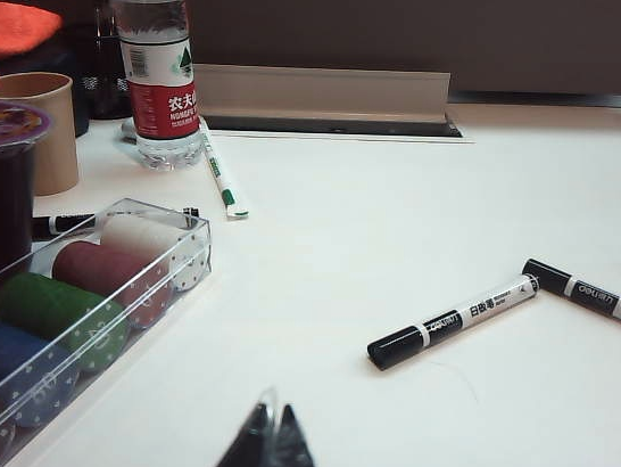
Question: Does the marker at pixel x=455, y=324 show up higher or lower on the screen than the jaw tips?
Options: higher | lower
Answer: higher

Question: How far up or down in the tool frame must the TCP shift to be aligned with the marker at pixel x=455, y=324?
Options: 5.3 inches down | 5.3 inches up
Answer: 5.3 inches down

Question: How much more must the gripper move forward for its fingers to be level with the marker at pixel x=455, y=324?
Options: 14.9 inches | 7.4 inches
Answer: 7.4 inches

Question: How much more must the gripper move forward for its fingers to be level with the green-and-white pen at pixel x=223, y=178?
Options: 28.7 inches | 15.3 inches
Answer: 15.3 inches

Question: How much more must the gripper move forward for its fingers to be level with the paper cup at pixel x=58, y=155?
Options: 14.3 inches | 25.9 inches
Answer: 14.3 inches

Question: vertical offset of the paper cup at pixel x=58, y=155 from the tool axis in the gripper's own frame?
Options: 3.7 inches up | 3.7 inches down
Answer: 3.7 inches down

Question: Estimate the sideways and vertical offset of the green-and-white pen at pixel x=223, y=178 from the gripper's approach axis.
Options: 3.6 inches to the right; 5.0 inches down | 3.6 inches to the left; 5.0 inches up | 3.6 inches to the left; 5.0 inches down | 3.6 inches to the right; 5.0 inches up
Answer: 3.6 inches to the left; 5.0 inches down

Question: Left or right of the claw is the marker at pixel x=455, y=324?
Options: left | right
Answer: right

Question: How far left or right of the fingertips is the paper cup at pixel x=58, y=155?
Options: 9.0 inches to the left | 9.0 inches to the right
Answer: 9.0 inches to the left

